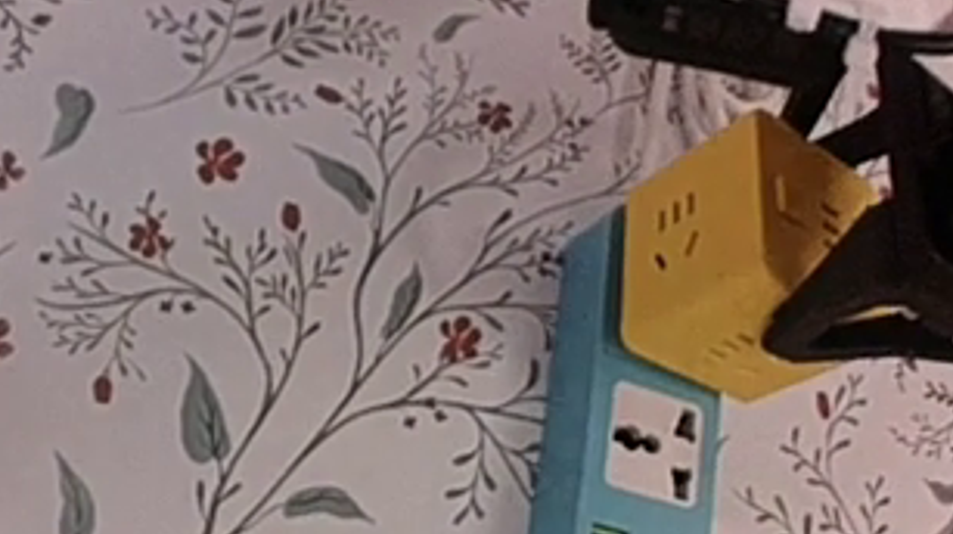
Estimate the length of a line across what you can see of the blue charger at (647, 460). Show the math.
True span ≈ 5.6 cm
Endpoints: (541, 446), (714, 470)
Apparent span = √((714 − 541)² + (470 − 446)²) = 175 px
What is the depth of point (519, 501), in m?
0.329
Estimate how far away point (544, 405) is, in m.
0.337
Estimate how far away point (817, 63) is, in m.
0.204
